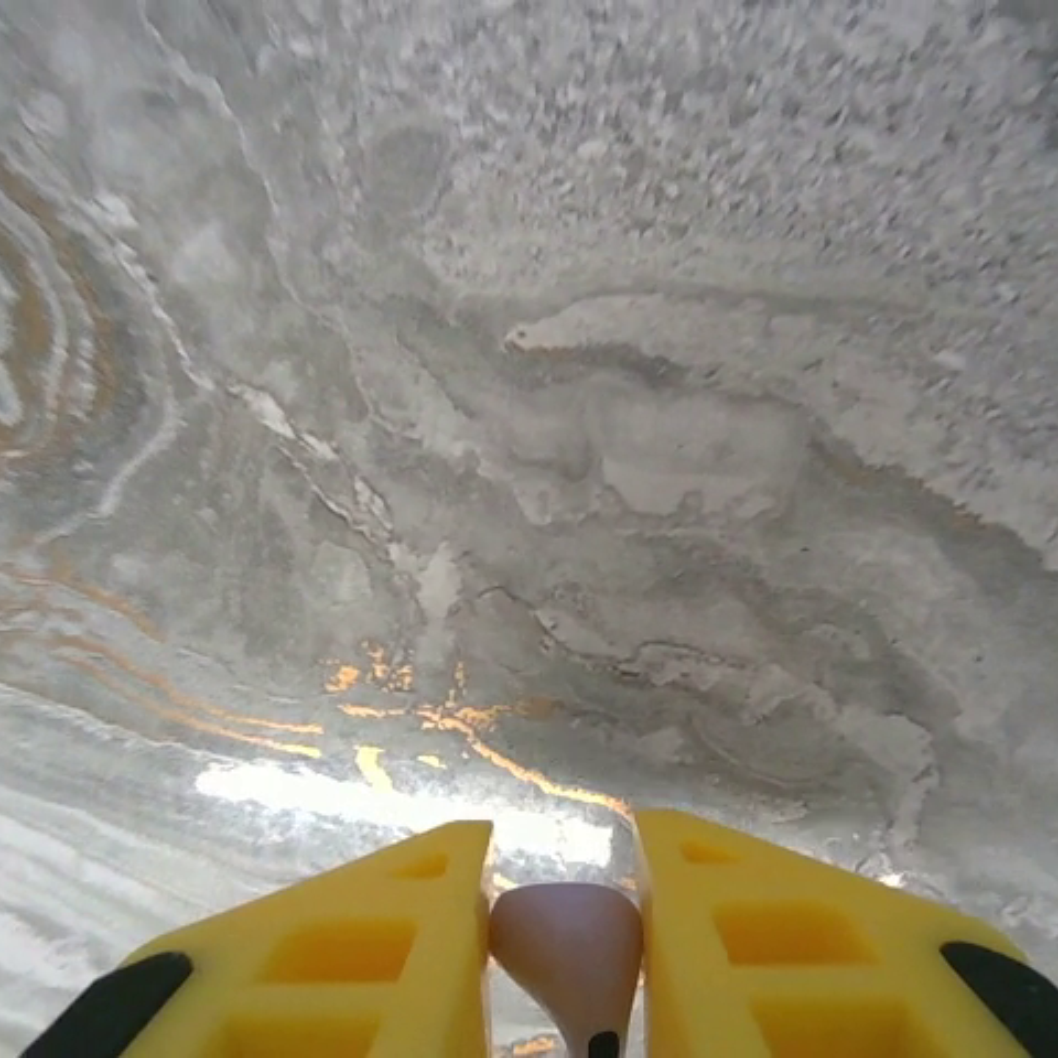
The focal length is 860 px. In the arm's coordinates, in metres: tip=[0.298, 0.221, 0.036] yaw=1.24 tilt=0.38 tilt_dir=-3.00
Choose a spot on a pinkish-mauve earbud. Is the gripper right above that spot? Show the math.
Pinkish-mauve earbud: at (567, 951)
Where the gripper would land: (564, 855)
Error right in the image ≈ 0.002 m
Error up in the image ≈ -0.003 m
Image right, in the arm's axes = (cos(yaw), sin(yaw)) = (cos(1.24), sin(1.24)) = (0.325, 0.946)
Image up, in the arm's axes = (-sin(yaw), cos(yaw)) = (-0.946, 0.325)
Move = error right × image right + error up × image up = 0.002 × (0.325, 0.946) + (-0.003) × (-0.946, 0.325) = (0.003, 0.001) m
Goal = tip + move = (0.298, 0.221) + (0.003, 0.001) = (0.301, 0.222) m
Distance to move = √(0.003² + 0.001²) = 0.003 m
Lined up (within 0.02 m)? 0.003 < 0.02, so yes
